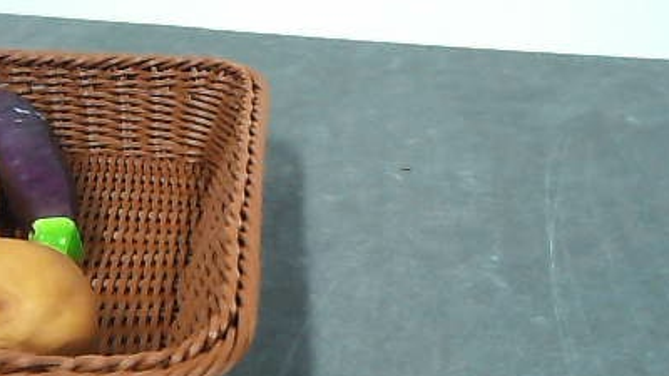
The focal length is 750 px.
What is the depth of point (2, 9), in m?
0.701
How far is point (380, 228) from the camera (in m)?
0.428
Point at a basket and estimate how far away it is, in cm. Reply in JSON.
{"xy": [159, 134], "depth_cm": 44.8}
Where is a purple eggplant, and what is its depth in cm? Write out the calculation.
Pixel: (7, 129)
Endpoints: (3, 193), (62, 159)
Apparent size = √((62 - 3)² + (193 - 159)²) = 68 px
True size ≈ 3.2 cm
Depth = focal length × true size / apparent size = 750 × 3.2 / 68 = 35.3 cm
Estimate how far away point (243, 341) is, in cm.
23.8
